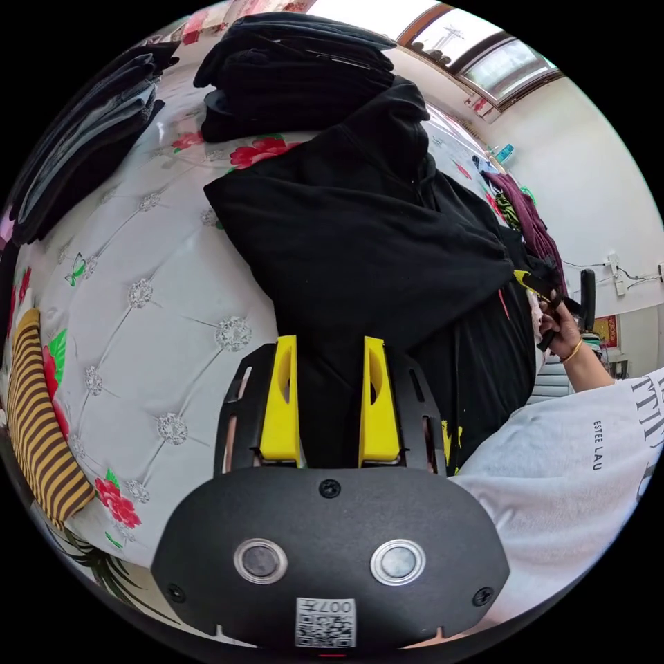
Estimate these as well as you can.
Operator: Which object, the surface at <366, 300> or the surface at <244, 477>, has more distance to the camera? Reply in plain English.
Robot: That's the surface at <366, 300>.
Operator: The surface at <353, 248> — depth in centimeters? Reply in plain English.
Robot: It's roughly 16.2 cm from the lens.
Operator: In three-dimensional space, how far apart are the surface at <366, 300> and the surface at <353, 248> in centimeters? Reply in plain English.
Robot: Estimated: 4.9 cm.
Operator: Figure out whether the surface at <302, 264> or the surface at <270, 504> is nearer the camera. Reply in plain English.
Robot: The surface at <270, 504>, it seems.
